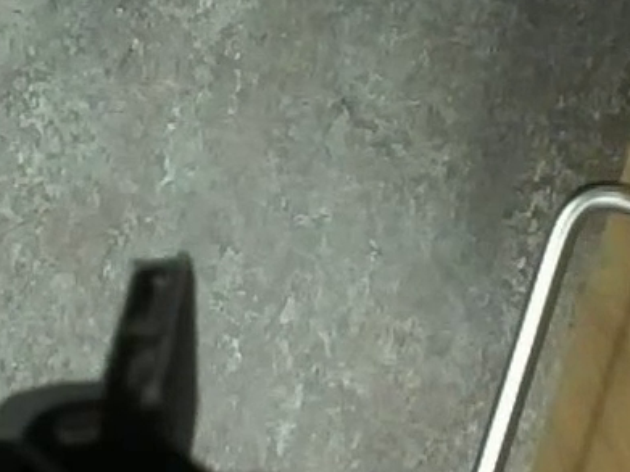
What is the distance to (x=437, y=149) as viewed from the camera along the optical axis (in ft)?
3.509

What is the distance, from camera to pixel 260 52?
1065 mm

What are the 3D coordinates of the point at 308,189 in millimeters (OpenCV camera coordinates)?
(-7, -43, 1082)

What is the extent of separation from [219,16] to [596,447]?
31.77 inches

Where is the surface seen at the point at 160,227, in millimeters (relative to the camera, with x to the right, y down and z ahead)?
(-144, -8, 1097)

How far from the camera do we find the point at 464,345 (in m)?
1.093

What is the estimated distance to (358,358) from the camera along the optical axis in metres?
1.101

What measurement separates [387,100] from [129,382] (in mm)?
952

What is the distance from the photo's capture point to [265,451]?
111.9 centimetres

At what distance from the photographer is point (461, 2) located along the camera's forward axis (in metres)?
1.047

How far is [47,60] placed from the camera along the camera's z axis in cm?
107.9

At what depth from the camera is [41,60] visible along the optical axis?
1.080 metres

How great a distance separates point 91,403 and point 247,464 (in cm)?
102.1

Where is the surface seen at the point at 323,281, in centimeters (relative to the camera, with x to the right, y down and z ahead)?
(0.7, 4.1, 109.3)

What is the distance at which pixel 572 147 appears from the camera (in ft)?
3.484
